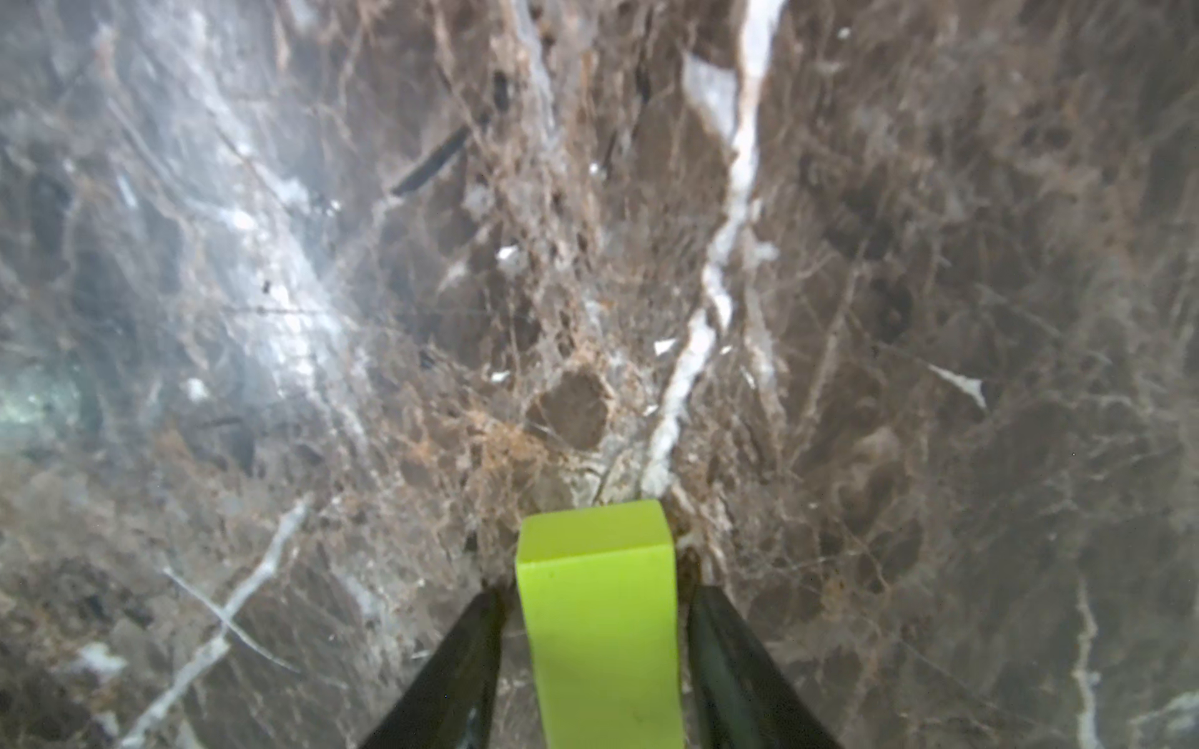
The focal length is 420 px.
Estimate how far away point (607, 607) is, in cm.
8.1
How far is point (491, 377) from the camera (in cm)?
8.1
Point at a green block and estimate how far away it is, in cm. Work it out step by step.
Position in the image: (597, 555)
Edge pixels: (527, 632), (676, 624)
Size in pixels = √((676 − 527)² + (632 − 624)²) = 149 px
True size ≈ 2.9 cm
Depth = focal length × true size / size in pixels = 420 × 2.9 / 149 = 8.2 cm
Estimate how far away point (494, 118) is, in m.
0.070
